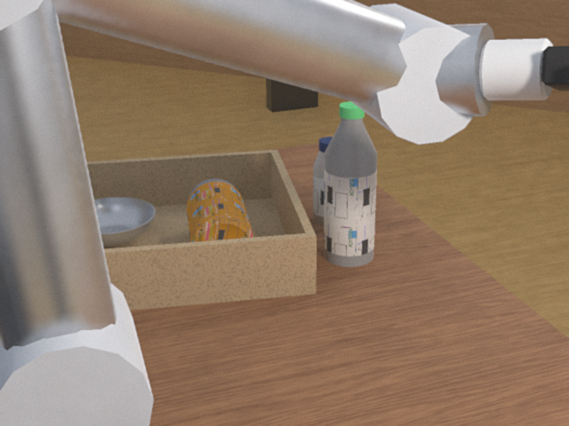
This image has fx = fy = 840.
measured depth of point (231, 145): 3473 millimeters
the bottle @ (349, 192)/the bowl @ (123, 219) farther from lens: the bowl
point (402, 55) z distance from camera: 667 millimeters
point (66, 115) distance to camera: 486 millimeters
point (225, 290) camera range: 965 millimeters
